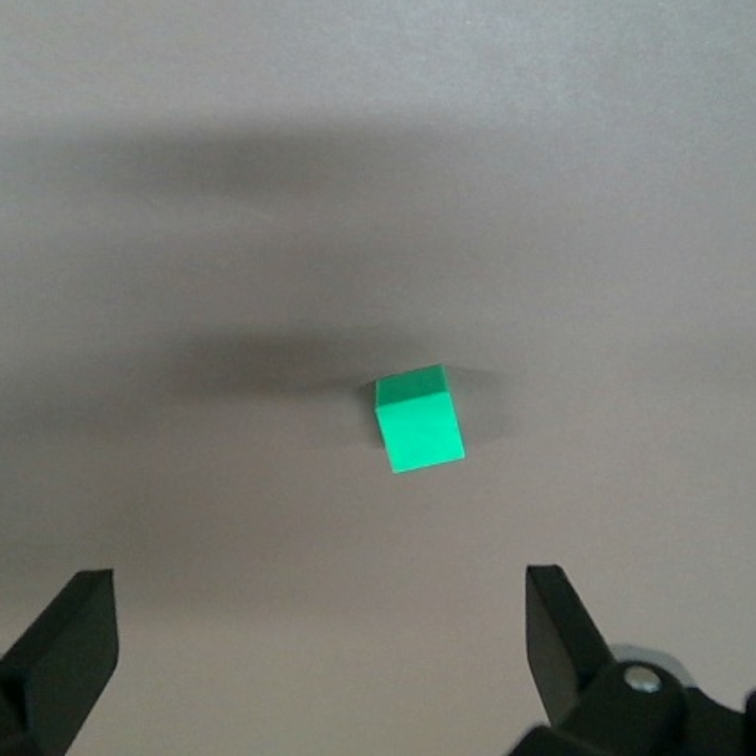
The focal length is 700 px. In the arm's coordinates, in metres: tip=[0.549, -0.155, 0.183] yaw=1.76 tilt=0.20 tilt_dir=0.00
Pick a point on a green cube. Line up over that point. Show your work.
Green cube: at (422, 425)
Spot straight below the gripper: (356, 326)
Gap right in the image: about 0.032 m
Gap up in the image: about -0.039 m
Image right, in the arm's axes = (cos(yaw), sin(yaw)) = (cos(1.76), sin(1.76)) = (-0.188, 0.982)
Image up, in the arm's axes = (-sin(yaw), cos(yaw)) = (-0.982, -0.188)
Move = gap right * image right + gap up * image up = 0.032 * (-0.188, 0.982) + (-0.039) * (-0.982, -0.188) = (0.032, 0.039) m
Target = tip + move = (0.549, -0.155) + (0.032, 0.039) = (0.581, -0.116) m
Distance to move = sqrt(0.032^2 + 0.039^2) = 0.050 m
Already lined up (within 0.02 m)? 0.050 >= 0.02, so no
